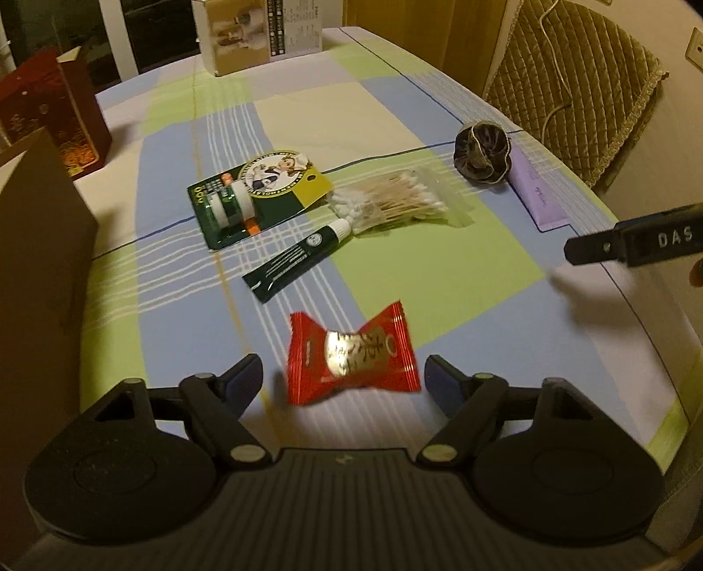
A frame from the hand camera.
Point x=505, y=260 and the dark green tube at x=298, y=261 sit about 157mm from each other.
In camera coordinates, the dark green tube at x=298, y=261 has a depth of 217mm.
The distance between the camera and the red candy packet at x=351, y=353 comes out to 168mm.
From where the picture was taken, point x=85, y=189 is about 275mm away.
